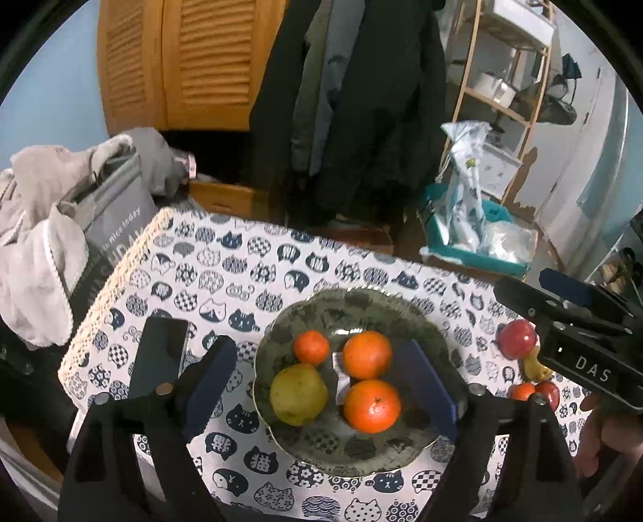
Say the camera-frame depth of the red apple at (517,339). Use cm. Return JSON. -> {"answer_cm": 30.5}
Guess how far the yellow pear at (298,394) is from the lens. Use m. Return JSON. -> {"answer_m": 0.230}
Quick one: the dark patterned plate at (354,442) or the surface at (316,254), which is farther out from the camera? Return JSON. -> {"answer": "surface at (316,254)"}
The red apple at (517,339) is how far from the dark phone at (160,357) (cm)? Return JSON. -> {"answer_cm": 55.2}
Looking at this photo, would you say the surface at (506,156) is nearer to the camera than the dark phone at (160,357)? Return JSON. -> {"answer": false}
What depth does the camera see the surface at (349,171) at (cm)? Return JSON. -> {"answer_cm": 51.8}
